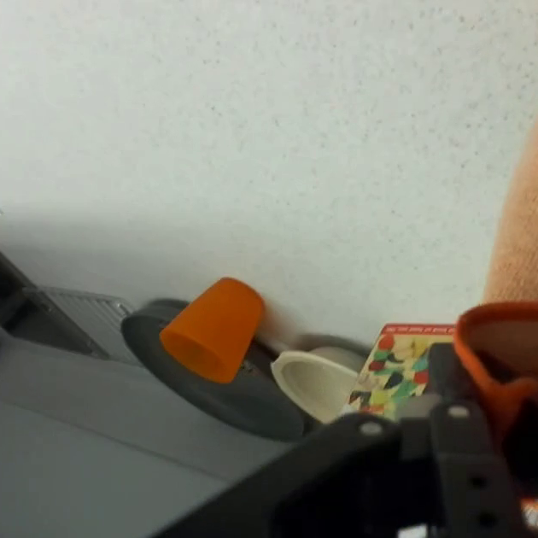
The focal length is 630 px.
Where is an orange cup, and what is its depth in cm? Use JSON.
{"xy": [208, 334], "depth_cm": 54.9}
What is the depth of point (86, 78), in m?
0.457
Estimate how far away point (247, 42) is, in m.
0.363
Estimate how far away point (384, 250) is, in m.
0.459
